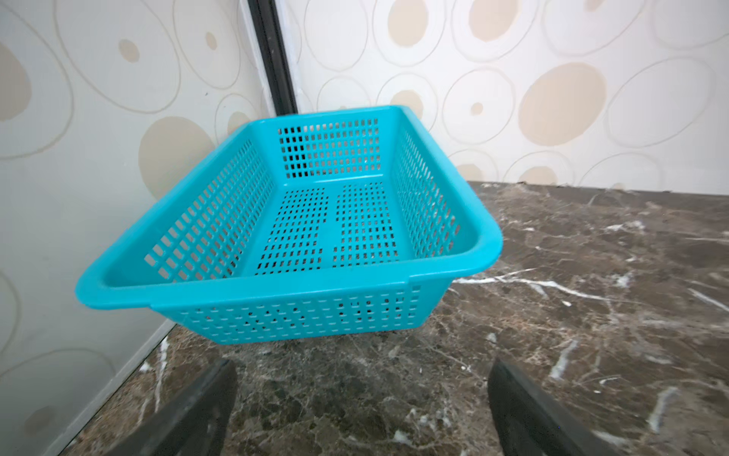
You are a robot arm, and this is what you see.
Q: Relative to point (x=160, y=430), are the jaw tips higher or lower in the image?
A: higher
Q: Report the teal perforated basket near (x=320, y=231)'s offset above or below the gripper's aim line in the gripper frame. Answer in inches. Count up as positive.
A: -2.7
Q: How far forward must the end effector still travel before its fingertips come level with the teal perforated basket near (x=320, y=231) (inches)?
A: 9.5
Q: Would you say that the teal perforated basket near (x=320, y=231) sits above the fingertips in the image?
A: yes
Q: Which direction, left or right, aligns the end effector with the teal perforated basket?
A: left
